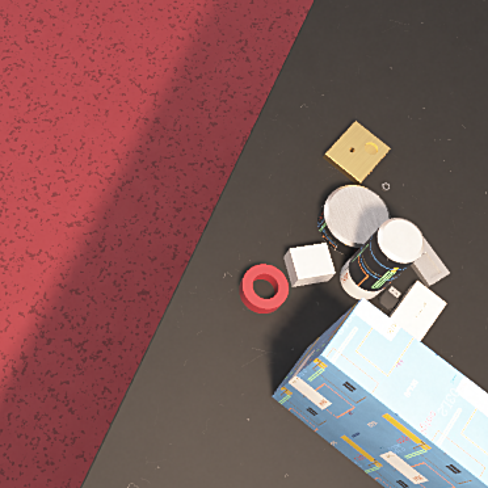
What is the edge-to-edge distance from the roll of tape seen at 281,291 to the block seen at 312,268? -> Around 1.1 cm.
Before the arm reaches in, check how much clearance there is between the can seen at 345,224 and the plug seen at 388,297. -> Around 5.0 cm.
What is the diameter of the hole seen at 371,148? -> Around 1.9 cm.
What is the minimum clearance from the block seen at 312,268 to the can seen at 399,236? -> Around 1.4 cm.
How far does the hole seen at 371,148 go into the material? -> Around 0.5 cm.
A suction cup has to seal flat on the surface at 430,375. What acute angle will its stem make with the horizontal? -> Around 90 deg.
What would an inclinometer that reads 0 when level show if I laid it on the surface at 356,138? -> Around 0 deg.
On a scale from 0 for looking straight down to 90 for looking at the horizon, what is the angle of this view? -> Around 26 deg.
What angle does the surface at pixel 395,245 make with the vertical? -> Around 89 deg.
